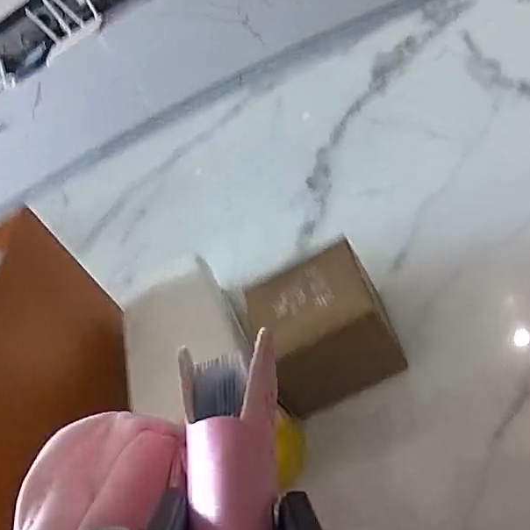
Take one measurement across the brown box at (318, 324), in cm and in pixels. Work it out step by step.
True size ~ 6.7 cm
Endpoints: (291, 266), (351, 394)
Apparent size = sqrt((351 - 291)**2 + (394 - 266)**2) = 141 px
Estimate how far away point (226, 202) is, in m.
0.479
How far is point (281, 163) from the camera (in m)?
0.472
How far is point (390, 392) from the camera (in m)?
0.296
